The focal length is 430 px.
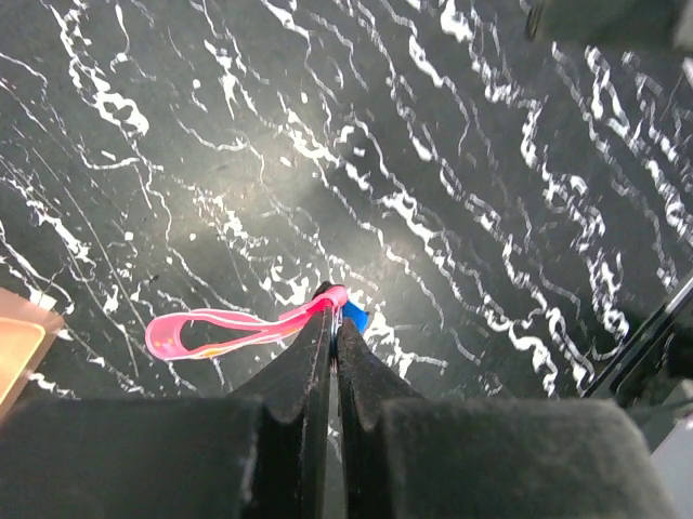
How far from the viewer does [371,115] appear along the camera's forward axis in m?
0.393

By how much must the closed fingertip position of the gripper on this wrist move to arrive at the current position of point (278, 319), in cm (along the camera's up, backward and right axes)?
(-3.2, -22.9, -5.1)

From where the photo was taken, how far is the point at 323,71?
0.377 m

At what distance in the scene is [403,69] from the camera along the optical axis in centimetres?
39.9

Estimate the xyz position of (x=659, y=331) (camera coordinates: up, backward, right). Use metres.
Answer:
(-0.085, -0.516, 0.396)

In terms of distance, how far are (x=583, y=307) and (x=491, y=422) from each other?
0.521m

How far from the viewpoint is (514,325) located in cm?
45.3

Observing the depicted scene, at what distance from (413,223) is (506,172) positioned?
0.119m

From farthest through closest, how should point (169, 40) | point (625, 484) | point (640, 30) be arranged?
point (169, 40) → point (640, 30) → point (625, 484)

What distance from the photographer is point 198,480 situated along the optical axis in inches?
1.17

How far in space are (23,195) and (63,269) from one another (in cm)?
6.2

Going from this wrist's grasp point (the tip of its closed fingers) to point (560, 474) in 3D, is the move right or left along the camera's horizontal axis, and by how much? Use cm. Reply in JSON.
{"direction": "right", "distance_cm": 1.8}

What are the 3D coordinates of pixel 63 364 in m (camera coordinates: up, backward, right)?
(-0.081, -0.330, -0.217)

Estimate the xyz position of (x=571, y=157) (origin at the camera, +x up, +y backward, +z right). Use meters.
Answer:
(0.115, -0.462, 0.255)

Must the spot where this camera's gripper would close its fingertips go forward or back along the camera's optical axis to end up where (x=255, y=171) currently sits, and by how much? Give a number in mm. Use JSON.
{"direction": "forward", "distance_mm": 216}

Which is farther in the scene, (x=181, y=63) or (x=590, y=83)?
(x=590, y=83)

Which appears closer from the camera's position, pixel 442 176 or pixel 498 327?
pixel 442 176

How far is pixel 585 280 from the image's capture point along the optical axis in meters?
0.478

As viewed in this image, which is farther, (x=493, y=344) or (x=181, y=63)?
(x=493, y=344)

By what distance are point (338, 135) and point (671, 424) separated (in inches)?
21.58

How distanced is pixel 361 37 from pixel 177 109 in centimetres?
17.8

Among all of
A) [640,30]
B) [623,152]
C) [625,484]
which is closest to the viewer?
[625,484]

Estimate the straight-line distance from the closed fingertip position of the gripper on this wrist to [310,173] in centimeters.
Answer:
25.1

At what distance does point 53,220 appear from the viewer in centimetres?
32.3

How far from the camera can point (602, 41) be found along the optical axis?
161 millimetres

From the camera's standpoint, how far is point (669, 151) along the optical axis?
505 millimetres
